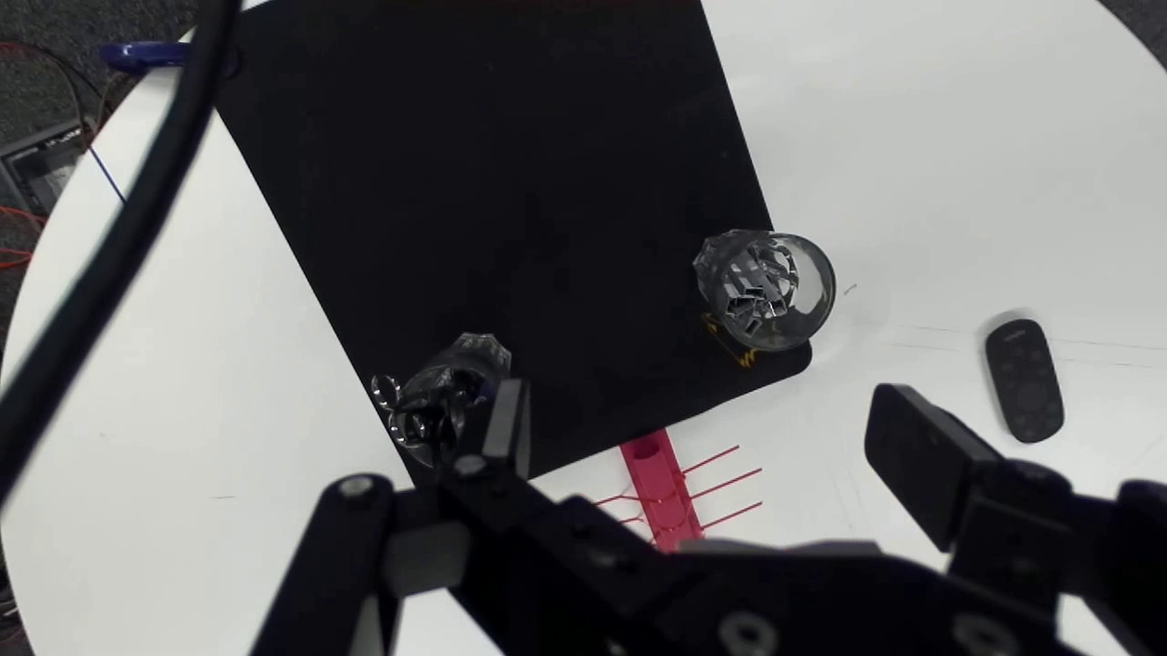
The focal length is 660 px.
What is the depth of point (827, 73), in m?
0.514
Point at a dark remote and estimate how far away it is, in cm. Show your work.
Location: (1027, 390)
Endpoints: (995, 389), (1054, 373)
Apparent size = sqrt((1054 - 995)^2 + (389 - 373)^2) = 61 px
Real size ≈ 5.2 cm
Distance from the camera = focal length * real size / apparent size = 660 * 5.2 / 61 = 56.3 cm
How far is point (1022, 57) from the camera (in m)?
0.516
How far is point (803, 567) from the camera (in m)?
0.097
